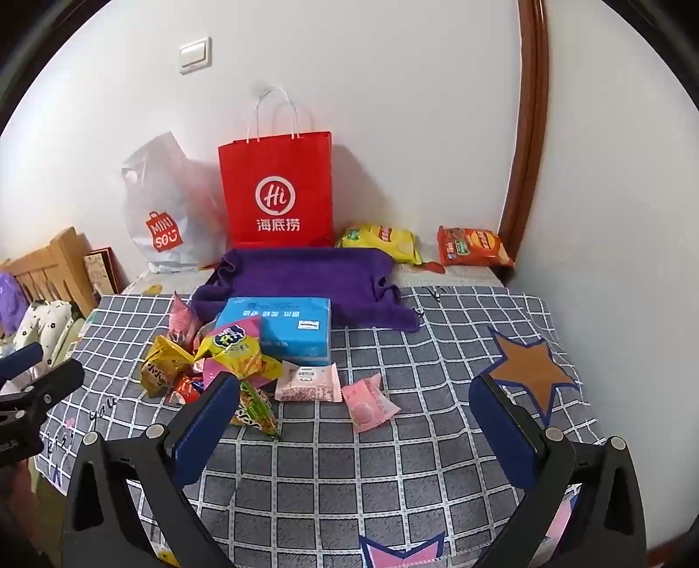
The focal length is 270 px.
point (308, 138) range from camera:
42.3 centimeters
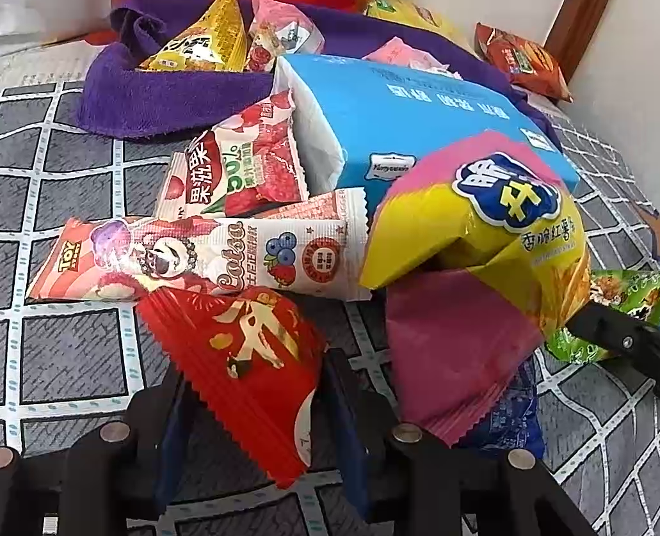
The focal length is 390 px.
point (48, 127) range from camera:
16.2 centimeters
